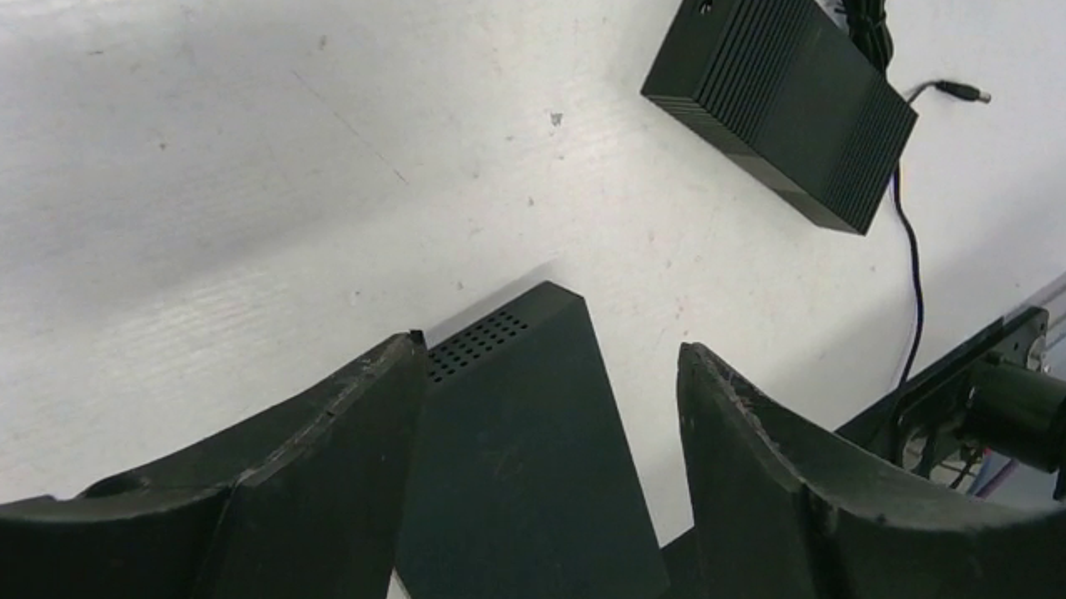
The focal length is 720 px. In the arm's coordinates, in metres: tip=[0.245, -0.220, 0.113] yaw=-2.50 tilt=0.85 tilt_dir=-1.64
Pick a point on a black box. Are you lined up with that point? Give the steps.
Black box: pixel (766, 79)
Going straight down, the gripper lands at: (364, 248)
Error right in the picture ≈ 0.152 m
Error up in the picture ≈ 0.051 m
Picture right, in the arm's axes = (cos(yaw), sin(yaw)) = (cos(-2.50), sin(-2.50)) = (-0.801, -0.598)
Picture up, in the arm's axes = (-sin(yaw), cos(yaw)) = (0.598, -0.801)
Move = error right × picture right + error up × picture up = 0.152 × (-0.801, -0.598) + 0.051 × (0.598, -0.801) = (-0.091, -0.132) m
Target = tip + move = (0.245, -0.220) + (-0.091, -0.132) = (0.154, -0.352) m
Length of the move = √((-0.091)² + (-0.132)²) = 0.160 m
Lined up (within 0.02 m)? 0.160 ≥ 0.02, so no
